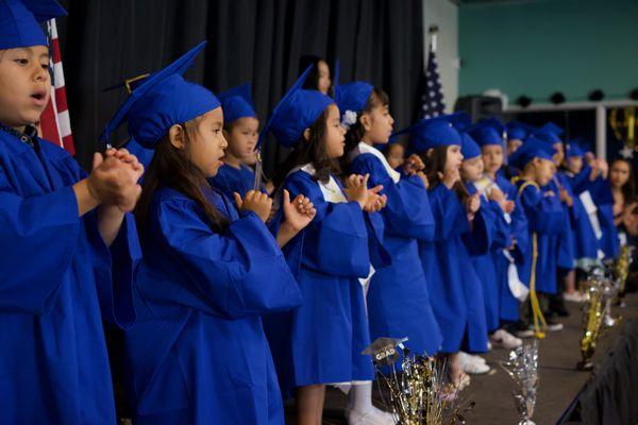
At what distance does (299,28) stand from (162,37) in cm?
157

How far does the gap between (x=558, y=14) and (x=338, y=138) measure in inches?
284

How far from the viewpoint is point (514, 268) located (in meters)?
4.86

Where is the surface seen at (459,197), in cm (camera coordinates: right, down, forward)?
(68, -7, 377)

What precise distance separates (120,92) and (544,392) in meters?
2.38

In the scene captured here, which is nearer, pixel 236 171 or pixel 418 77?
pixel 236 171

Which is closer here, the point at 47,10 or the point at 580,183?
the point at 47,10

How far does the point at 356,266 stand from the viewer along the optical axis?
262cm

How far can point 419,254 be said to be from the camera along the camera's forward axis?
3.68 metres

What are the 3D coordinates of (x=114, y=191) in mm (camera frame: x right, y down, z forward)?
(-397, -40, 1522)

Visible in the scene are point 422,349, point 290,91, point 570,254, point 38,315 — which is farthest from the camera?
point 570,254

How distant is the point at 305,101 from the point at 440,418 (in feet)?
3.90

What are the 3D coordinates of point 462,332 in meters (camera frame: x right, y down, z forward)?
(0.66, 0.55, 3.61)

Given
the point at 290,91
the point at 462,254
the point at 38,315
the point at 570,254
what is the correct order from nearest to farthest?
the point at 38,315 < the point at 290,91 < the point at 462,254 < the point at 570,254

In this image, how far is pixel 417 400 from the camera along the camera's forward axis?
223 centimetres

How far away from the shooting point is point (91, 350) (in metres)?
1.66

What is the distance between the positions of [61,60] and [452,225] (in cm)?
184

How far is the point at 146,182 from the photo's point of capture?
6.79 feet

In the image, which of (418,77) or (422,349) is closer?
(422,349)

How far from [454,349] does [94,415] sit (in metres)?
2.24

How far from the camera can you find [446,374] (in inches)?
149

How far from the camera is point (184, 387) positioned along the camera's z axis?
6.42ft

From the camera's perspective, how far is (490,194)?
14.1ft
